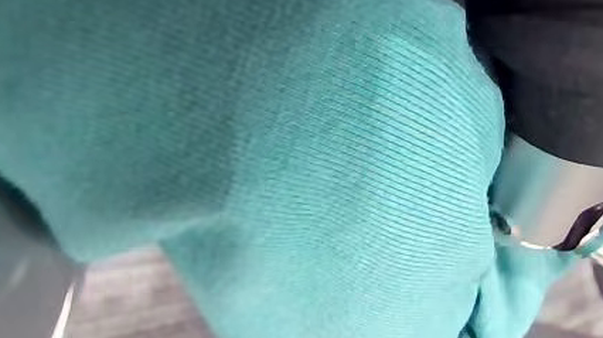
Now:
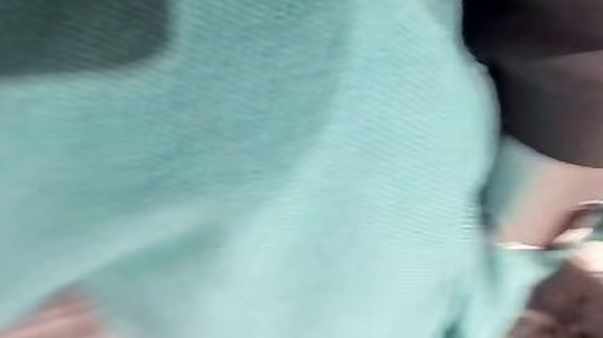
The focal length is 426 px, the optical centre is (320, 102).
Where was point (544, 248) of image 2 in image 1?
on the gripper
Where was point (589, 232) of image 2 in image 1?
on the gripper
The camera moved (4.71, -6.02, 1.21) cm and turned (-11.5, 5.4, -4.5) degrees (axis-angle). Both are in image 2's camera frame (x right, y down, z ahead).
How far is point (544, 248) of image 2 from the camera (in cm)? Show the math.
Match in image 1: it moves with the camera, so can't triangulate
Estimated depth ≈ 8.7 cm
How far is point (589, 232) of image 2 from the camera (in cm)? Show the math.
Match in image 1: it moves with the camera, so can't triangulate
Estimated depth ≈ 8.5 cm
